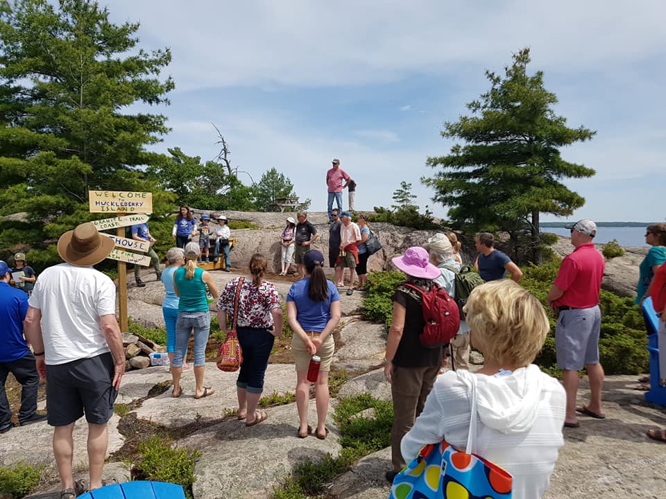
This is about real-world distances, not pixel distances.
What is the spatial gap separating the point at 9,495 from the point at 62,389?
1449 mm

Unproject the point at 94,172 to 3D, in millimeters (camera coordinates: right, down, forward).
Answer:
(-8199, -2661, 14266)

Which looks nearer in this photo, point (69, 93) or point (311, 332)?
point (311, 332)

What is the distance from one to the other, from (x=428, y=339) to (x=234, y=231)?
1389cm

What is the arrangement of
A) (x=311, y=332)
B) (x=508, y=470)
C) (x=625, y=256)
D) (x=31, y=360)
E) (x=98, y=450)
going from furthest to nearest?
(x=625, y=256) → (x=31, y=360) → (x=311, y=332) → (x=98, y=450) → (x=508, y=470)

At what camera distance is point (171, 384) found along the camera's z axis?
6.42 meters

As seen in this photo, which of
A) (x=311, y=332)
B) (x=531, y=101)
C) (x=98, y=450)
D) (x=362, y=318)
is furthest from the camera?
(x=531, y=101)

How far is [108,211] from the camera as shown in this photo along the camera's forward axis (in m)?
8.02

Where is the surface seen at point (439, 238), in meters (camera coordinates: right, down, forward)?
(1.22, -0.12, 4.73)

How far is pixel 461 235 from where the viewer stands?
1520 centimetres

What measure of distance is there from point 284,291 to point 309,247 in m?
1.35

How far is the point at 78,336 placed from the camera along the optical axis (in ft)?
10.5

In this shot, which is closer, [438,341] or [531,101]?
[438,341]

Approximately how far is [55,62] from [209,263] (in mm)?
8757

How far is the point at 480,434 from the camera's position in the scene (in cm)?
158

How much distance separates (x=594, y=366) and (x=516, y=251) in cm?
1117

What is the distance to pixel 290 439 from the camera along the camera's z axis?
13.6 ft

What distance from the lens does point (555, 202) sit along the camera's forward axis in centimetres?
1341

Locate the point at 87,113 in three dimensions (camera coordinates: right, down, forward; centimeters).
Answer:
(-765, -424, 1291)

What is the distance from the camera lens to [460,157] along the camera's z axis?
49.0ft

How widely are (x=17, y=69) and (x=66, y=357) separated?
49.9 ft

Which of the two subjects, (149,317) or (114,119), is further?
(114,119)

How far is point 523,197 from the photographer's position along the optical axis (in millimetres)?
13336
